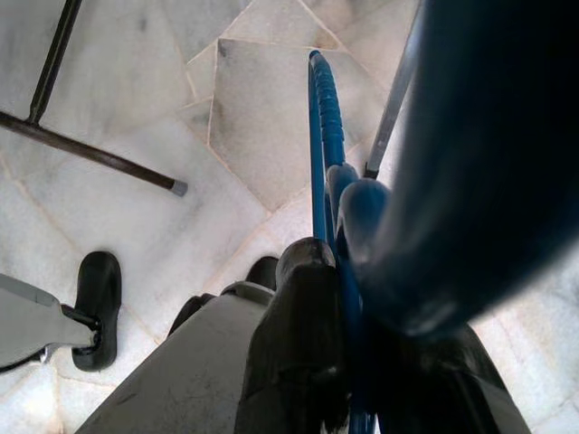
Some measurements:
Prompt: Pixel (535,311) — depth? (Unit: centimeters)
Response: 62.3

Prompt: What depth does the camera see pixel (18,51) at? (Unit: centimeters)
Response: 68.5

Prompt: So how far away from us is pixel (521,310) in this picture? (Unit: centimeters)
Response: 62.4

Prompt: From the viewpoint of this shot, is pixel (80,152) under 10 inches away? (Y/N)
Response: N

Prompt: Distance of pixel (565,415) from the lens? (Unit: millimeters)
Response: 605

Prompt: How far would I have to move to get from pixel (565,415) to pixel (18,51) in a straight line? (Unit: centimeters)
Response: 116.2

